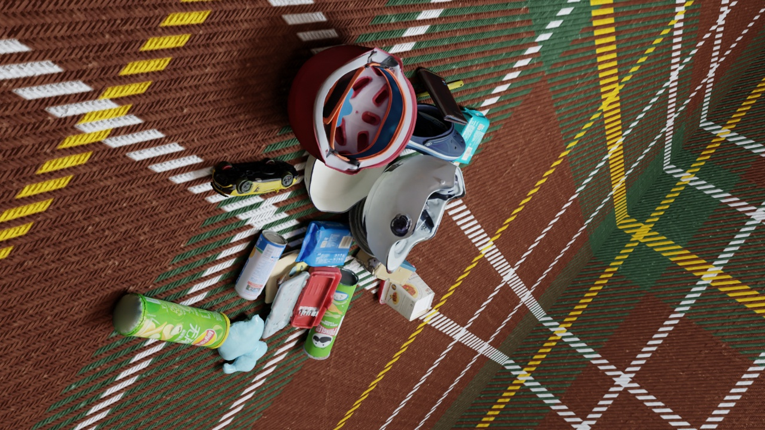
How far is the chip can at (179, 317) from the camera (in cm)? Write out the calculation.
Edges: (114, 310), (227, 336)
Actual size across the view ≈ 20.8 cm
Size in the image = √((227 - 114)² + (336 - 310)²) = 116 px
Focal length ≈ 550 px
Depth = focal length × actual size / size in the image = 550 × 20.8 / 116 = 98.6 cm
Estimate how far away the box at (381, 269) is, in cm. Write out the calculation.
Edges: (355, 257), (414, 272)
Actual size across the view ≈ 15.2 cm
Size in the image = √((414 - 355)² + (272 - 257)²) = 61 px
Depth = focal length × actual size / size in the image = 550 × 15.2 / 61 = 137.0 cm
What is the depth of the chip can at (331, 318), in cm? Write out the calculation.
Edges: (348, 269), (312, 358)
Actual size across the view ≈ 23.4 cm
Size in the image = √((348 - 312)² + (358 - 269)²) = 96 px
Depth = focal length × actual size / size in the image = 550 × 23.4 / 96 = 134.1 cm
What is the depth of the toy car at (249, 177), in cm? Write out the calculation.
Edges: (210, 182), (299, 175)
Actual size across the view ≈ 15.0 cm
Size in the image = √((299 - 210)² + (182 - 175)²) = 89 px
Depth = focal length × actual size / size in the image = 550 × 15.0 / 89 = 92.7 cm
